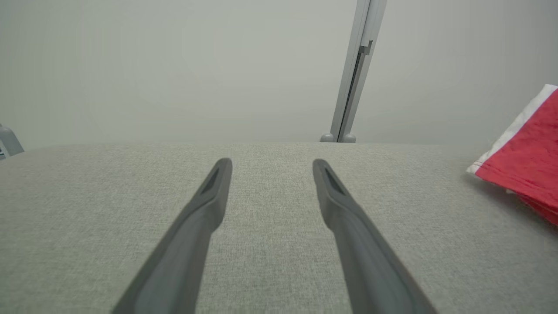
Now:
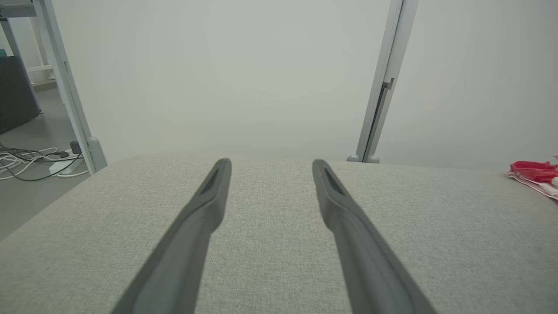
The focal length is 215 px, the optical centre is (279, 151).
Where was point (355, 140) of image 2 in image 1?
[329, 116]
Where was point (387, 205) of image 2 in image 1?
[379, 203]
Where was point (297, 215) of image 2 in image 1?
[247, 232]
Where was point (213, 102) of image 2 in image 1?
[151, 73]
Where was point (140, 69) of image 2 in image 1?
[47, 32]
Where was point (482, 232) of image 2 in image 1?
[506, 234]
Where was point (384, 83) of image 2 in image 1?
[361, 48]
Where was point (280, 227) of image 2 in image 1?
[217, 259]
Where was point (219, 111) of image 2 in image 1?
[162, 86]
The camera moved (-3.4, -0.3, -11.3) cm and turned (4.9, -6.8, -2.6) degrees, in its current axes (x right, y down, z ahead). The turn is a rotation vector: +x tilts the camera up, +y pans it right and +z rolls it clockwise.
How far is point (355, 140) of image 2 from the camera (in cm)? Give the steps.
Match in image 1: (329, 116)
Lens distortion: small
Without the rotation = (329, 116) rotated by (-4.9, 6.8, 2.6) degrees = (357, 137)
Shift in y = 137 − 140 = -3 px, too small to triangulate
Depth by eye ≈ 73.7 cm
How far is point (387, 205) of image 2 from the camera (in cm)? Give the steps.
Match in image 1: (379, 203)
Lens distortion: small
Without the rotation = (379, 203) rotated by (-4.9, 6.8, 2.6) degrees = (412, 233)
Shift in y = 233 − 205 = 28 px
Pixels from centre = 233 − 151 = 82 px
Depth = (focal length × move down − pixels from centre × move ahead) / shift = (215 × (-0.3) − 82 × (-11.3)) / 28 = (-64.5 − (-926.6)) / 28 = 862.1 / 28 = 30.8 cm
